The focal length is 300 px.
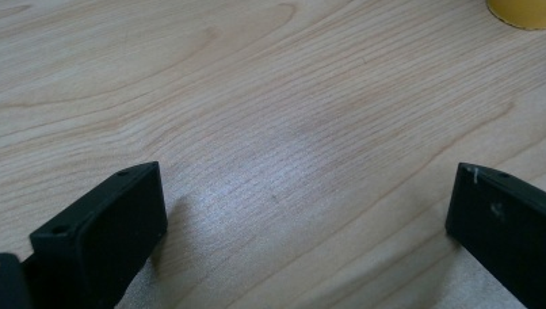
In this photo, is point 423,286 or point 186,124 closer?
point 423,286

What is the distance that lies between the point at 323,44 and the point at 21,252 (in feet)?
0.447

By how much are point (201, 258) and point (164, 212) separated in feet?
0.059

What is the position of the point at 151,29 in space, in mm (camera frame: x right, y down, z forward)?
(-57, -59, 139)

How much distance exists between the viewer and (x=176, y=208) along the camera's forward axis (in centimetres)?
9.8

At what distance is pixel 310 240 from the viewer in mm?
92

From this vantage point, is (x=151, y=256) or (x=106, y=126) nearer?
(x=151, y=256)

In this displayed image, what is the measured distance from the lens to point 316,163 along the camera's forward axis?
0.105 meters

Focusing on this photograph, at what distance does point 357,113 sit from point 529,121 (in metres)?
0.066

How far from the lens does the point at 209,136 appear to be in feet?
0.365

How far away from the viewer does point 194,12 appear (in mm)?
144

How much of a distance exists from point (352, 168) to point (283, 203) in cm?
2.8

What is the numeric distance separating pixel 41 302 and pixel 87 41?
121 millimetres

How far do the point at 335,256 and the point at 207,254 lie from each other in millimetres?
39

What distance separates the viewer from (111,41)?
0.135 m

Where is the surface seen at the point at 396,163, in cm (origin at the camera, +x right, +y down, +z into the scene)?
(4.4, 0.3, 10.4)

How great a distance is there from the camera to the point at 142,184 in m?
0.075

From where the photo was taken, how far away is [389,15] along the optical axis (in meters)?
0.142

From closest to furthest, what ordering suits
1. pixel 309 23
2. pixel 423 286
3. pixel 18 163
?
pixel 423 286
pixel 18 163
pixel 309 23

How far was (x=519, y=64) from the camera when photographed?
0.126 m

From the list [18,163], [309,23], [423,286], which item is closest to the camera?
[423,286]

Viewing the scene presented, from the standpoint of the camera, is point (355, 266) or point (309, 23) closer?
point (355, 266)

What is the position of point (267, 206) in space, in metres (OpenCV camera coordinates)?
(-0.002, 0.017, 0.098)
